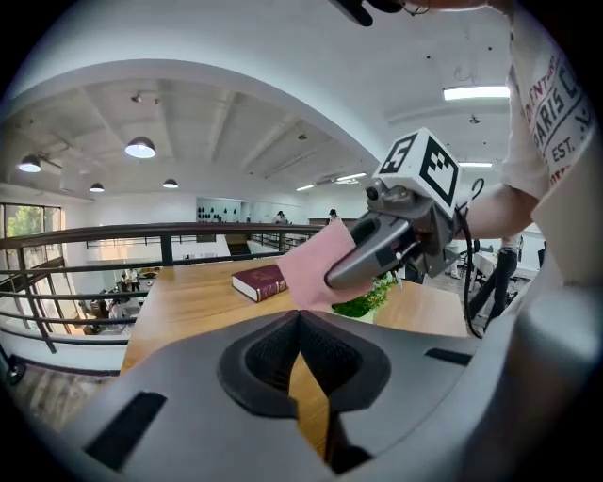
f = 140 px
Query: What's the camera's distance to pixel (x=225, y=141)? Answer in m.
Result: about 3.352 meters
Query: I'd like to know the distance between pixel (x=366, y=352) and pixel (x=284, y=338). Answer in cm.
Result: about 5.4 centimeters
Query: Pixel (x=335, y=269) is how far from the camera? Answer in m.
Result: about 0.140 meters
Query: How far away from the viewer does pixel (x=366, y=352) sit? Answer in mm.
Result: about 48 millimeters
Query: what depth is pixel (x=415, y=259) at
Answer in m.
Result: about 0.135 meters
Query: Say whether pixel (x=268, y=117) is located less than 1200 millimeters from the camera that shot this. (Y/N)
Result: N
